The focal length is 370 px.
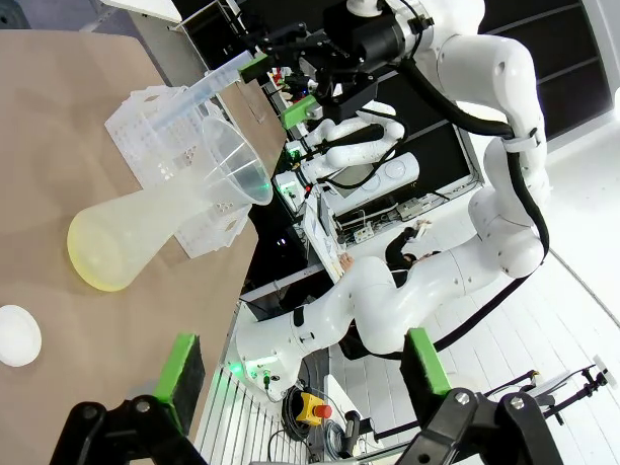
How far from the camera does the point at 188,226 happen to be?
1.820 ft

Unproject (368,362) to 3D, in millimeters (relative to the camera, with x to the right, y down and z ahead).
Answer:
(522, 1153, 3107)

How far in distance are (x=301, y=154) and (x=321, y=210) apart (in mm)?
443

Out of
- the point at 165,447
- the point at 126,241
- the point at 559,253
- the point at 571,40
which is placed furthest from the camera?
the point at 571,40

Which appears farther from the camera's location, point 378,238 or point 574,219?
point 378,238

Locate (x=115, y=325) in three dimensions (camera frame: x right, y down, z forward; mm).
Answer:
(-220, 105, 368)

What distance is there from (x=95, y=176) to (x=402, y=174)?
12.887ft

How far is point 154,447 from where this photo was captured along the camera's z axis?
0.075m

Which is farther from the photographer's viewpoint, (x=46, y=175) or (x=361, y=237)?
(x=361, y=237)

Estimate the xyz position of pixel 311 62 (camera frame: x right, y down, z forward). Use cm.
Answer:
(0.2, -18.5, 37.1)

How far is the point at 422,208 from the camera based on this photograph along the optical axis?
15.593ft

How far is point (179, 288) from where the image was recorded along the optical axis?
1.712 feet

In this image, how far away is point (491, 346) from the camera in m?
2.526

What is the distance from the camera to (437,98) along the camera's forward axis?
1.245 ft

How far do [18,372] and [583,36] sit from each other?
587.3 centimetres

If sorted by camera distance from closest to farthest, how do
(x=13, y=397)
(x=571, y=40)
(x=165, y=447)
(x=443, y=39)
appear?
(x=165, y=447), (x=13, y=397), (x=443, y=39), (x=571, y=40)

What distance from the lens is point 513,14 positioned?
11.344 feet

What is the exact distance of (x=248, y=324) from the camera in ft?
2.863

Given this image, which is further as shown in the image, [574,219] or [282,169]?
[574,219]

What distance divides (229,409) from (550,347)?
2467 mm

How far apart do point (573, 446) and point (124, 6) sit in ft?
9.109

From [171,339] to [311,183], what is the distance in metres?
1.550

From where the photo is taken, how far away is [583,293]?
2325mm
